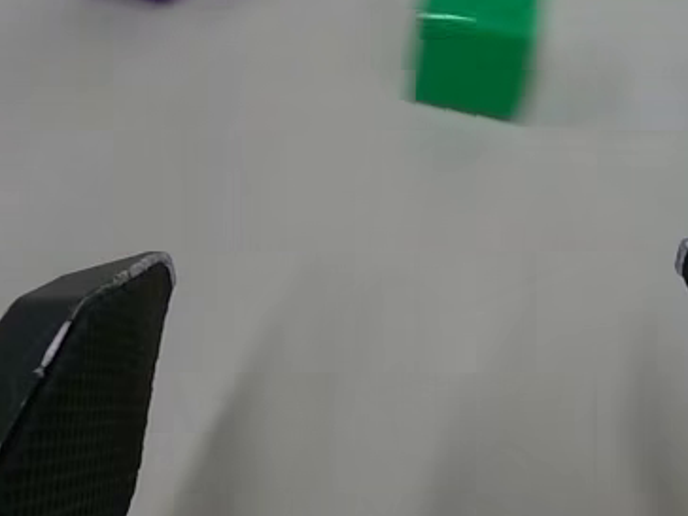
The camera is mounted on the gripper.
> the camera and pixel (343, 403) less than 30 centimetres apart?
(a) Yes (b) No
a
> How far back from pixel (59, 316) is pixel (607, 445) along the optical axis?
(a) 3.8 centimetres (b) 9.6 centimetres (c) 6.0 centimetres
c
> How much distance separates the camera from pixel (282, 482)?
(a) 7.9 centimetres (b) 13.5 centimetres
b
